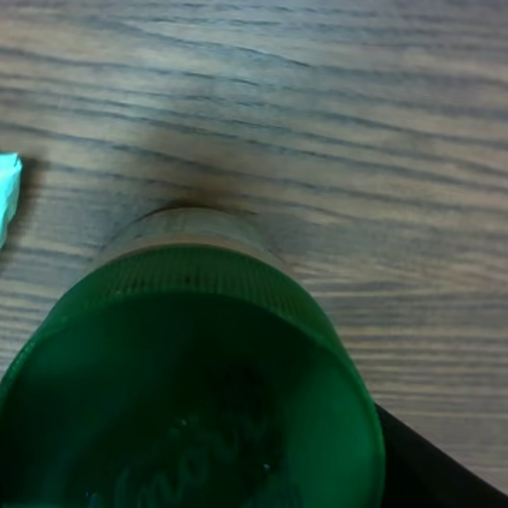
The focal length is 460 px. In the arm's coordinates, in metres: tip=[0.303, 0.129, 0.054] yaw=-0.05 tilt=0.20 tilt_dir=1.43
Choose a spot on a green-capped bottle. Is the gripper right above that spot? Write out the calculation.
Green-capped bottle: at (182, 401)
Where the gripper would land: (188, 419)
Offset right in the picture ≈ -0.002 m
Offset up in the picture ≈ 0.016 m
Picture right, in the arm's axes = (cos(yaw), sin(yaw)) = (cos(-0.05), sin(-0.05)) = (0.999, -0.050)
Picture up, in the arm's axes = (-sin(yaw), cos(yaw)) = (0.050, 0.999)
Move = offset right × picture right + offset up × picture up = -0.002 × (0.999, -0.050) + 0.016 × (0.050, 0.999) = (-0.001, 0.016) m
Target = tip + move = (0.303, 0.129) + (-0.001, 0.016) = (0.302, 0.145) m
Distance to move = √((-0.001)² + 0.016²) = 0.016 m
Lined up (within 0.02 m)? 0.016 < 0.02, so yes
